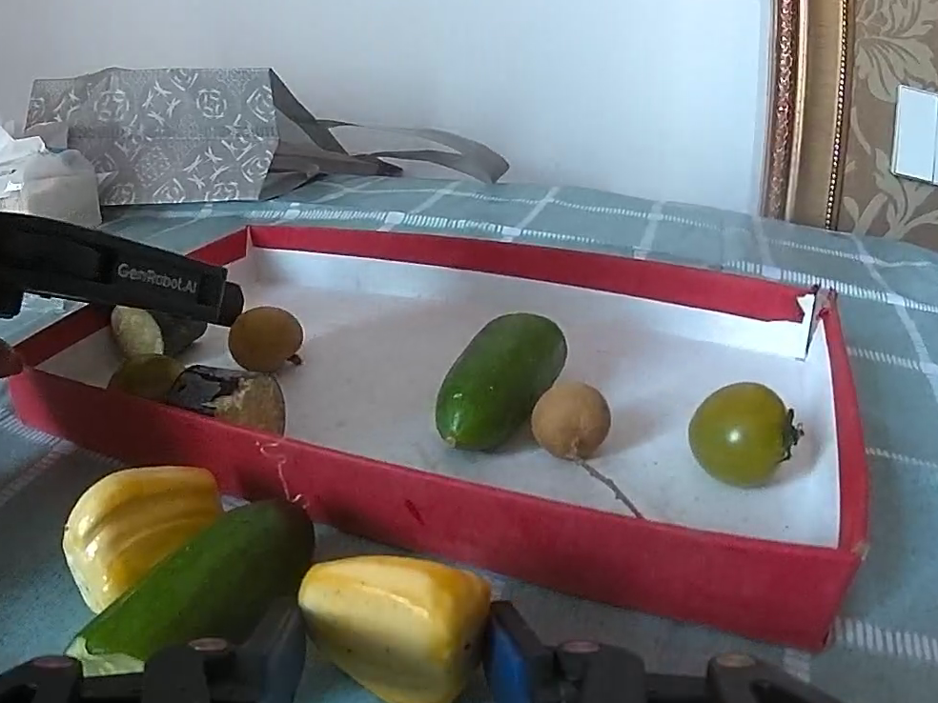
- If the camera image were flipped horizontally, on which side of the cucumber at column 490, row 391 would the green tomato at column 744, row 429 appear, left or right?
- left
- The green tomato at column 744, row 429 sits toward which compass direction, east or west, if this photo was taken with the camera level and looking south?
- west
